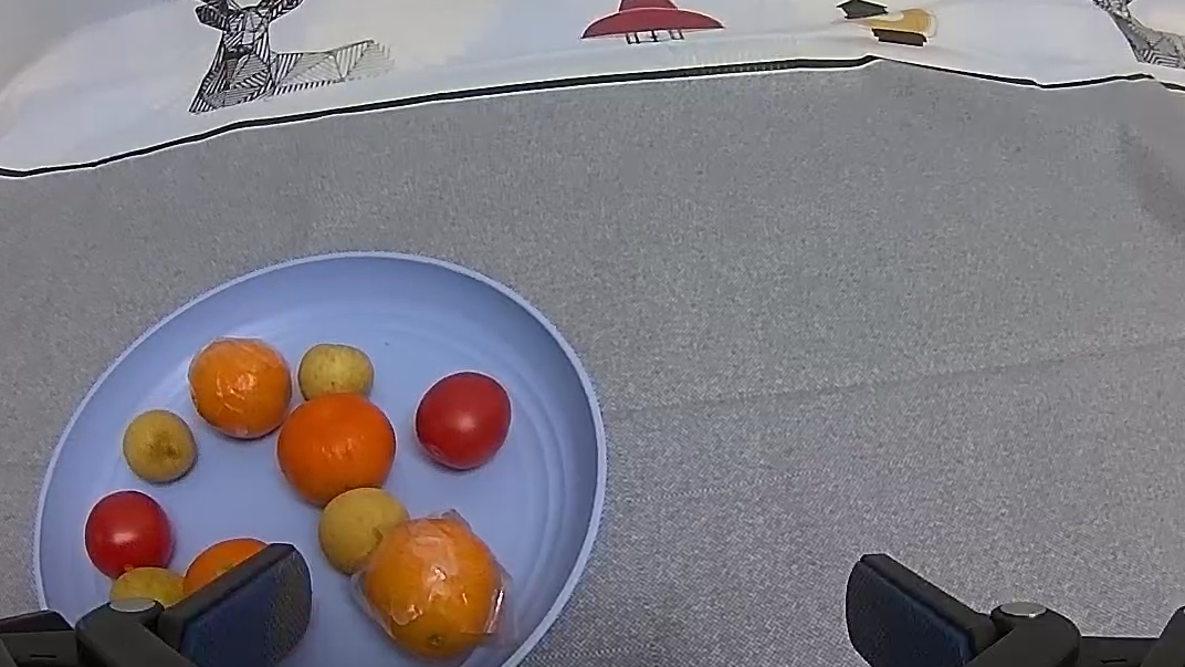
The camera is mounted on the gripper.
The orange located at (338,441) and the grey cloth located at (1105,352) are 29.6 cm apart.
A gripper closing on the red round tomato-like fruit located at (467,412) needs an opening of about 3.0 cm.
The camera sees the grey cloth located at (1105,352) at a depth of 29.1 cm.
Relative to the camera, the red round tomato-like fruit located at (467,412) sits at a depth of 26.4 cm.
